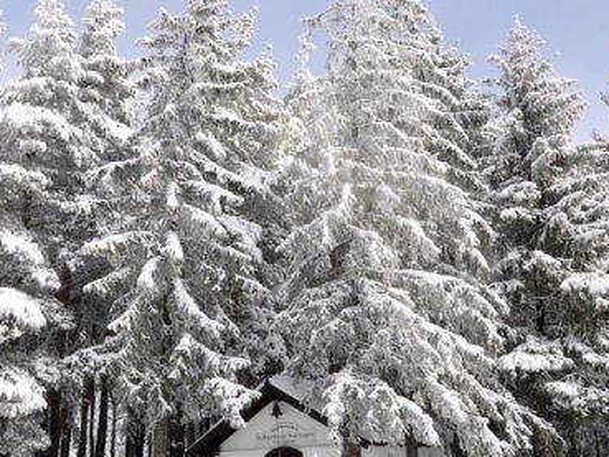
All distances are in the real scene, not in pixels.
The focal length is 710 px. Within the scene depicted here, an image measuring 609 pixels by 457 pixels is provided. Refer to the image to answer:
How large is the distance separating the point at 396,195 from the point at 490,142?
8.46 metres

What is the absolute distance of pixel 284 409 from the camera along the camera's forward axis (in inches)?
988

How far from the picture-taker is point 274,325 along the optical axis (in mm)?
21465

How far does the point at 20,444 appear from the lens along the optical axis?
20.4 meters

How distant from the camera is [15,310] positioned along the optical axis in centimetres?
2027

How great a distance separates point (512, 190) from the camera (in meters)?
24.2

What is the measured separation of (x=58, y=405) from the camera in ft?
82.8

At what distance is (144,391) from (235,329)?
132 inches

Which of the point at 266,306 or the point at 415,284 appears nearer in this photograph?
the point at 415,284

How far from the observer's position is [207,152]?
23.8 metres

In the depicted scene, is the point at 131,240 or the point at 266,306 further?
the point at 266,306

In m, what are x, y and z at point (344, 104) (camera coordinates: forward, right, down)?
(22.38, 1.21, -3.85)

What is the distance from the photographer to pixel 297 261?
839 inches

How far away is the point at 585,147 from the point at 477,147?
213 inches

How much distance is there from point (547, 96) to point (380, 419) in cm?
1264

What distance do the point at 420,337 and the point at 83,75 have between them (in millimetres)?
14848

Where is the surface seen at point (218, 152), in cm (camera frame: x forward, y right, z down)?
(2289, -278, -245)

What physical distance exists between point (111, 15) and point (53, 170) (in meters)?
7.03

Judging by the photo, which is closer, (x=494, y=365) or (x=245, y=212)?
(x=494, y=365)

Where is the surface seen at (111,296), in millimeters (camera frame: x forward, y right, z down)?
(24662, -6824, 2388)

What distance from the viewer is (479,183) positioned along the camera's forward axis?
26206 millimetres
